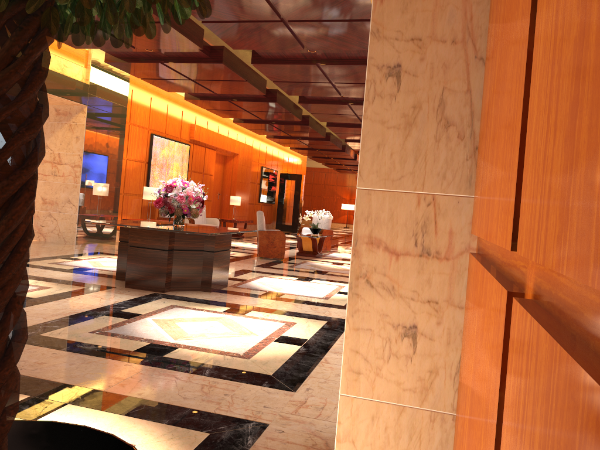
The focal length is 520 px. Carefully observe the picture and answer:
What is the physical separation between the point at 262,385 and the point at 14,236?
2.88 metres

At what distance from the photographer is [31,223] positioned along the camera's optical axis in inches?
23.0

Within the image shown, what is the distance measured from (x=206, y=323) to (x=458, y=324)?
3606 millimetres

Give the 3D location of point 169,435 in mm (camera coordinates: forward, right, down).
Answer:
(2449, -618, 1089)

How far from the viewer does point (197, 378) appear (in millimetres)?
3241

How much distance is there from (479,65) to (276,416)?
2.11 metres

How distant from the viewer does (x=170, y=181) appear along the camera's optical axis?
258 inches

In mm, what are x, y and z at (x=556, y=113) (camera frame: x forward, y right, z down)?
(445, 220, -77)

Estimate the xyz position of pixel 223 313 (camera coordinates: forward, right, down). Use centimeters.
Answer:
(516, -76, 109)

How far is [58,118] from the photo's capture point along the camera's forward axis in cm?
1036

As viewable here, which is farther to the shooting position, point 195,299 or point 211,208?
point 211,208

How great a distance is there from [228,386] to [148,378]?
0.49 m

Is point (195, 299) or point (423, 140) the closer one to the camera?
point (423, 140)

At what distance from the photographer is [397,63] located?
1.48 m

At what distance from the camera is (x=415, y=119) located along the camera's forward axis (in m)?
1.47

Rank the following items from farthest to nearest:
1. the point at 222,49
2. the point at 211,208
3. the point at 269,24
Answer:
1. the point at 211,208
2. the point at 222,49
3. the point at 269,24

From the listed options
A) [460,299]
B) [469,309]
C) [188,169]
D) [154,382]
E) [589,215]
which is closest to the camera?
[589,215]

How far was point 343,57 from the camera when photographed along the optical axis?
7669mm

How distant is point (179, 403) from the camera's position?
9.29 ft

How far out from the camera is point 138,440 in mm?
2371

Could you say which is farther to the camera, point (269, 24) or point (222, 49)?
point (222, 49)

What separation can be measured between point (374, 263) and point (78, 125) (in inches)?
395

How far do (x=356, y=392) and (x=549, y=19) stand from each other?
3.99 feet
